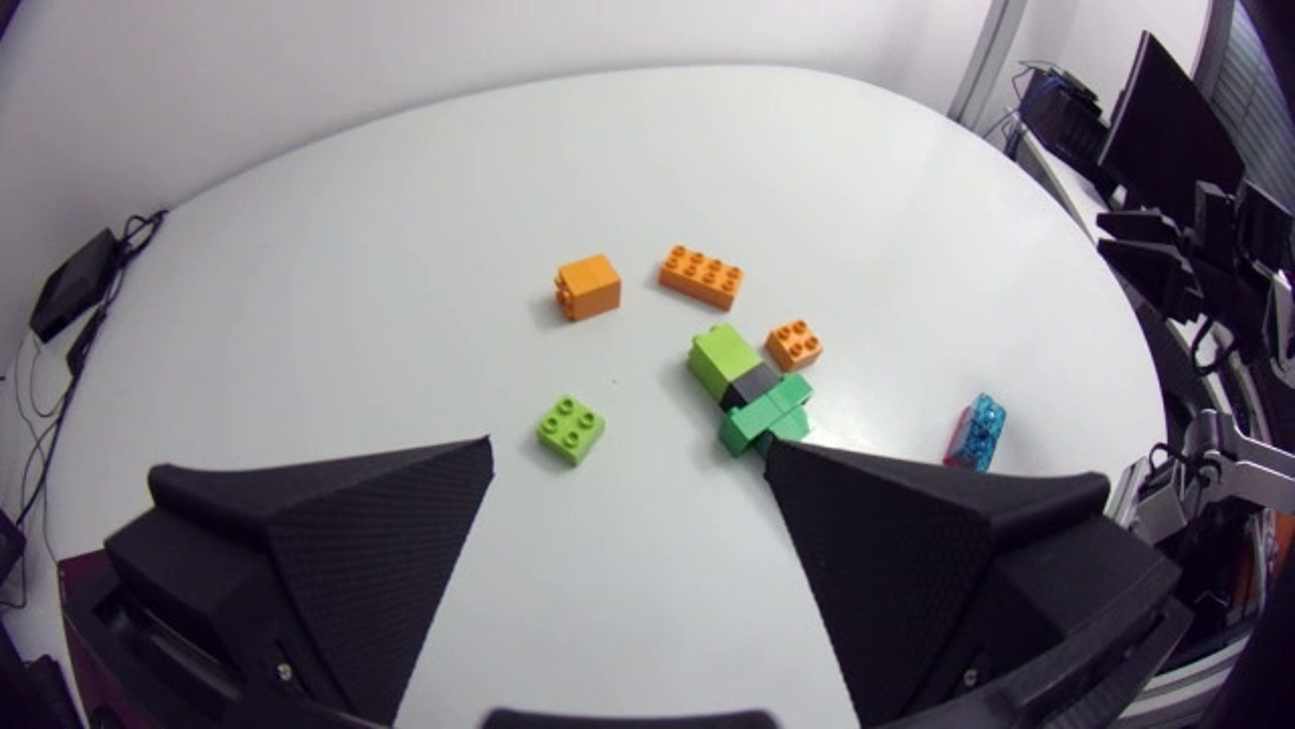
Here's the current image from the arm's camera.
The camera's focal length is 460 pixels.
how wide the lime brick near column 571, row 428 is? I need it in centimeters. 3.3
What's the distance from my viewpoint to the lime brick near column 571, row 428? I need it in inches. 10.8
